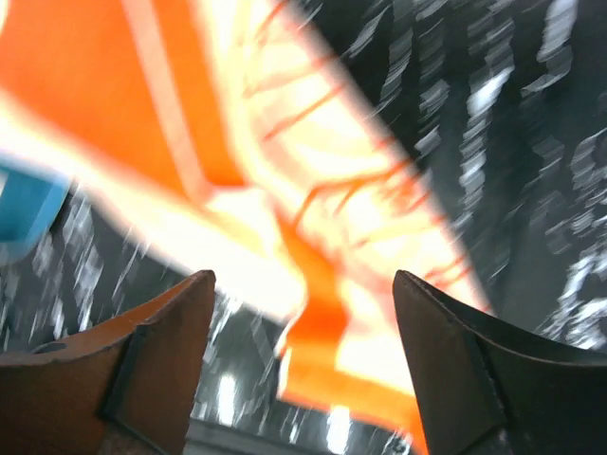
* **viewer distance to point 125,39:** 303 millimetres.
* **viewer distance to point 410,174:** 296 millimetres.
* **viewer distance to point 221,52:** 290 millimetres.
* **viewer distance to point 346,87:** 289 millimetres.
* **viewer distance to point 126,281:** 371 millimetres.
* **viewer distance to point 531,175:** 282 millimetres.
